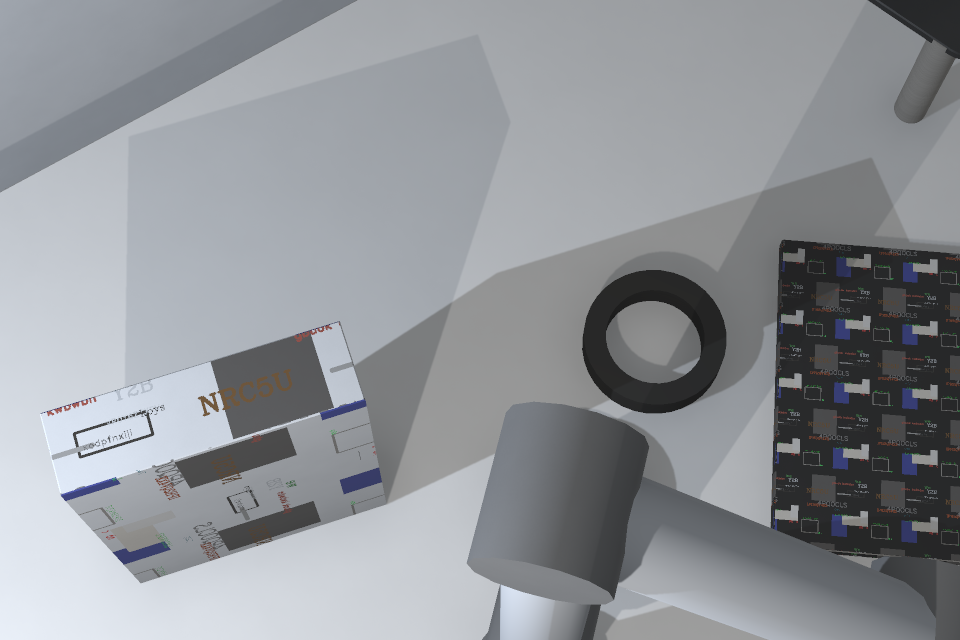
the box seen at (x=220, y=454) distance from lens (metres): 1.08
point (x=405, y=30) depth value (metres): 1.46
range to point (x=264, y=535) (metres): 1.29
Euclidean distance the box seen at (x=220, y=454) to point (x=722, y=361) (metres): 0.43
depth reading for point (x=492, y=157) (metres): 1.42
